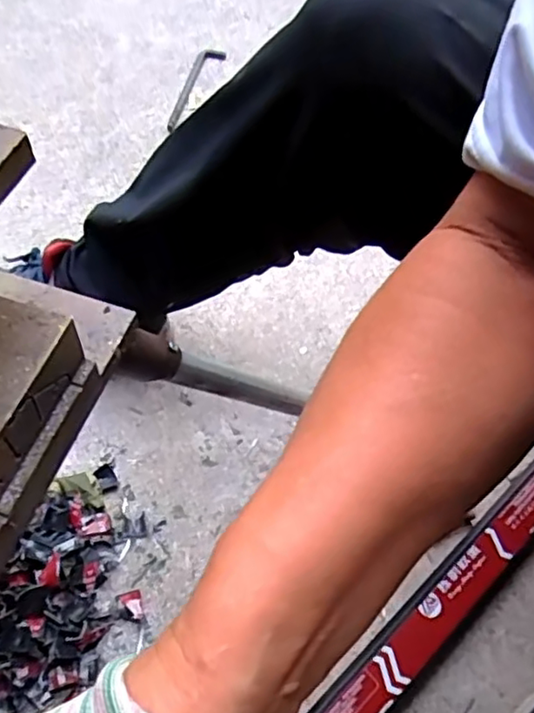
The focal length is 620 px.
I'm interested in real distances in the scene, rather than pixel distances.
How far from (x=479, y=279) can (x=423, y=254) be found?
3.2 centimetres

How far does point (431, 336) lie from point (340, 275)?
0.570 metres

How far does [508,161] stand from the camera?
0.797 feet

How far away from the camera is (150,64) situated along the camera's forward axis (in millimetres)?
1052

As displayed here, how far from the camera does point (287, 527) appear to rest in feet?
0.715

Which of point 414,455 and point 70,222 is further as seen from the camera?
point 70,222

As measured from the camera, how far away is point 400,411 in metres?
0.239

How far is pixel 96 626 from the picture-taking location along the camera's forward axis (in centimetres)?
56.7

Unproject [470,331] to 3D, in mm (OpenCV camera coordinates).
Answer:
(82, -10, 254)

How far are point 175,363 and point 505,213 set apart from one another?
0.241 meters

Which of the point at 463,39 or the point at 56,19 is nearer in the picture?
the point at 463,39

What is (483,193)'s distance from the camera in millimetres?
270

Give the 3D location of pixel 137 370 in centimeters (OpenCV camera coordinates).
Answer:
(-8.6, 1.0, 41.4)

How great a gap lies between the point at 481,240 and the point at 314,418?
0.102 meters

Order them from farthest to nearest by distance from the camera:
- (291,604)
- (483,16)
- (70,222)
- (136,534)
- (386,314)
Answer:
(70,222), (136,534), (483,16), (386,314), (291,604)

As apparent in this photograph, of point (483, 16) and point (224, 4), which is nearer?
point (483, 16)

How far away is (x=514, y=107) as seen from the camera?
0.781 ft

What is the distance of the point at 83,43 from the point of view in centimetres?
108.3

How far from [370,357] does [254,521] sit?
8.5 centimetres

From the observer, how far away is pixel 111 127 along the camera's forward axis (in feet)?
3.172

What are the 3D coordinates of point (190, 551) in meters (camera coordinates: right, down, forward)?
(-0.077, 0.195, 0.617)

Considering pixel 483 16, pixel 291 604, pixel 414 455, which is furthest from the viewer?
pixel 483 16

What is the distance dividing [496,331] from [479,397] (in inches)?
1.14
